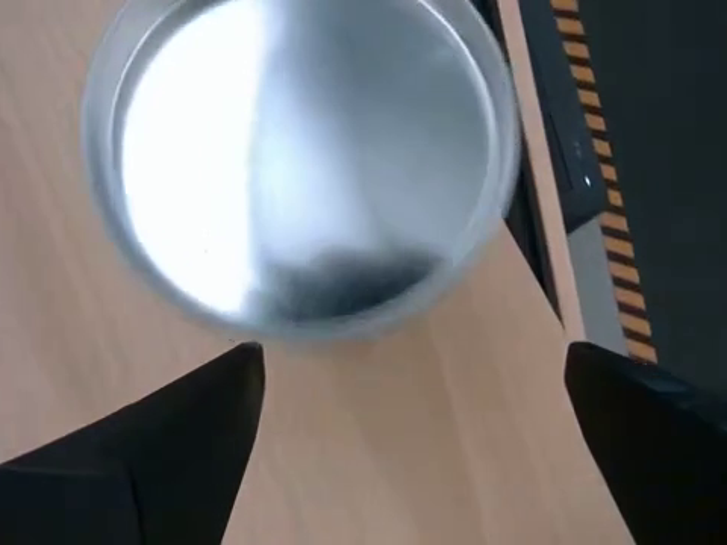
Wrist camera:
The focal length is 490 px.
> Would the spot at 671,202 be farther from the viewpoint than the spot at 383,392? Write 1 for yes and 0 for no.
1
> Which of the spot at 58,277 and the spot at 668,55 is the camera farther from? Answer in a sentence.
The spot at 668,55 lies farther out.
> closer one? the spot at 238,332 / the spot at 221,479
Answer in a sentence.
The spot at 221,479 is closer.
